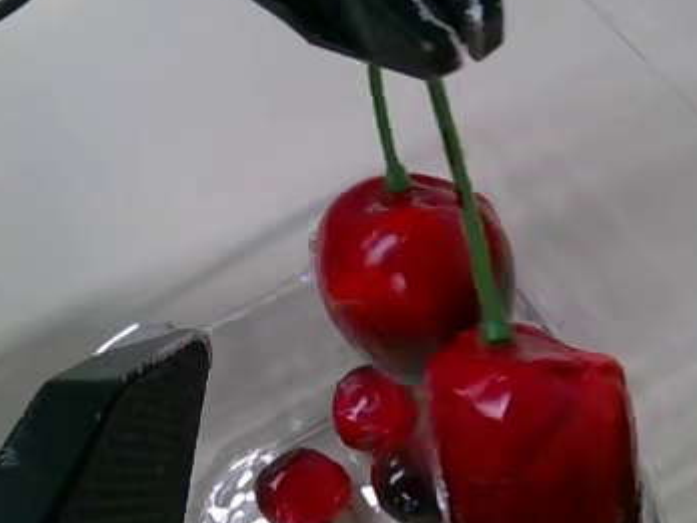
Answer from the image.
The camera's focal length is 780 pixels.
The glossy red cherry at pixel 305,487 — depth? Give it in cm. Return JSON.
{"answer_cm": 25.8}

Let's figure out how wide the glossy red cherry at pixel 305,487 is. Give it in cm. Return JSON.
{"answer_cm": 2.8}

